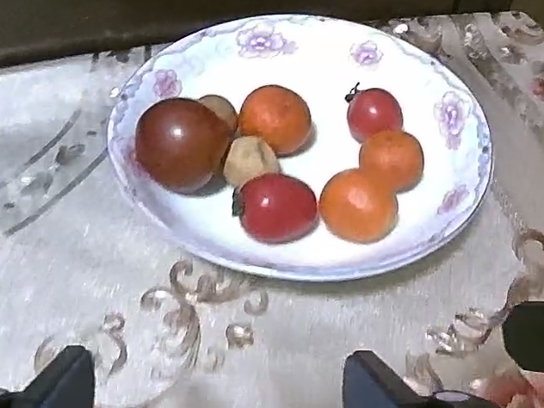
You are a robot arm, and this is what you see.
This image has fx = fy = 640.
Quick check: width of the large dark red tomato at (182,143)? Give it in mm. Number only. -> 41
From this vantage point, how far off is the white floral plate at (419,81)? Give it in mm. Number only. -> 326
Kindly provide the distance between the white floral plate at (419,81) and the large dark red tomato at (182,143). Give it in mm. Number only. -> 142
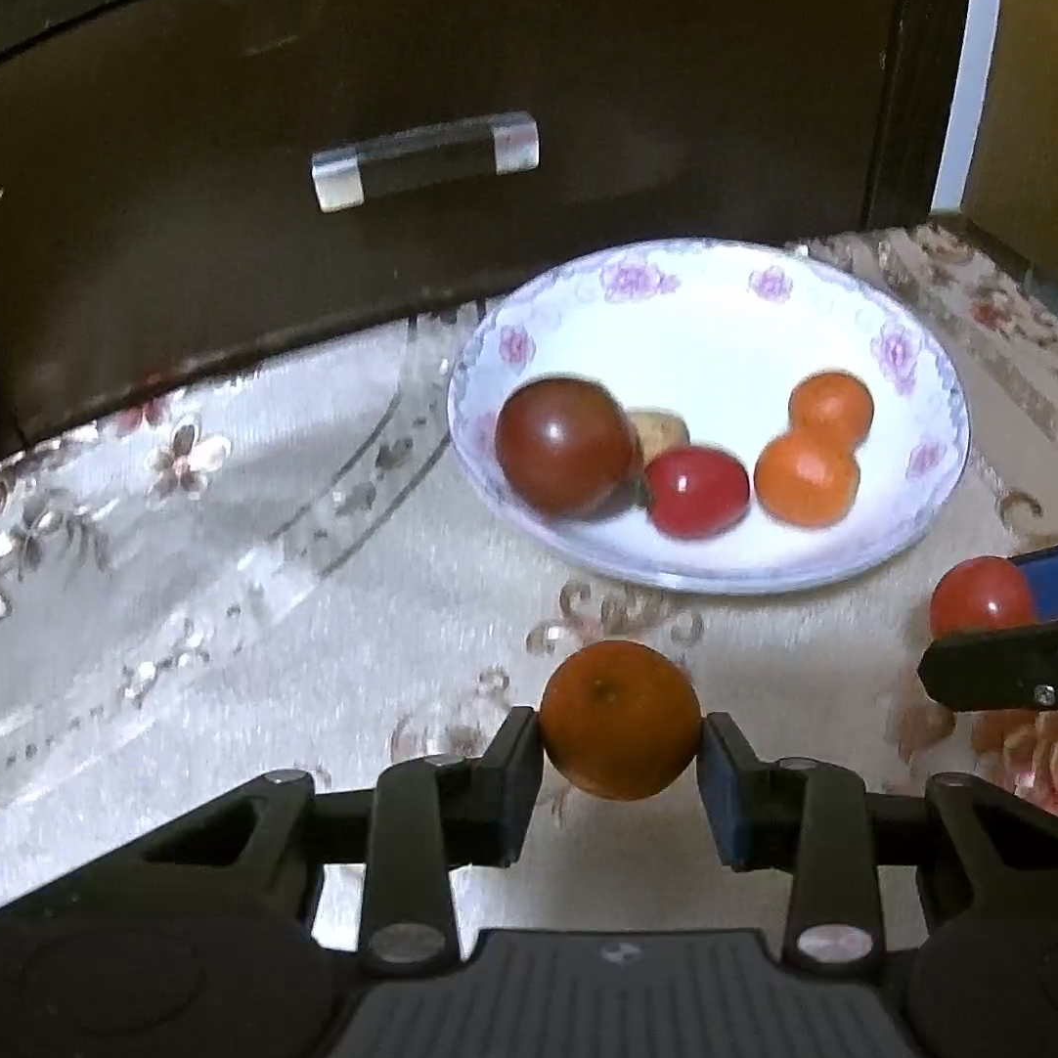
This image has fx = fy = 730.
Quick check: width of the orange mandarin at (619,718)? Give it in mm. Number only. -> 34
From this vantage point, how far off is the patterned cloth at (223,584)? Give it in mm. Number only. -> 228
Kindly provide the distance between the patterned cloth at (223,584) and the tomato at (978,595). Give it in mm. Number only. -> 234
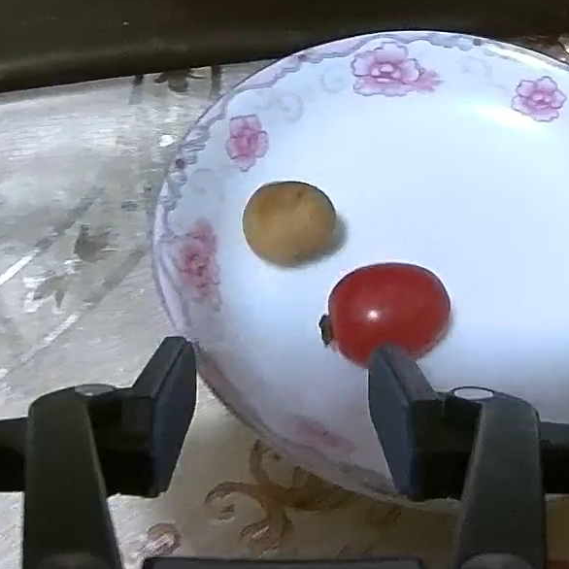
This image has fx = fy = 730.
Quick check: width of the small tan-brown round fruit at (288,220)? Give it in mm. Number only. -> 28
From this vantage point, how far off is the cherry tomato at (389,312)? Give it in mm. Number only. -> 192
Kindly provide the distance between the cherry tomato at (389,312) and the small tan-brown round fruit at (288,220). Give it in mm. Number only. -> 42
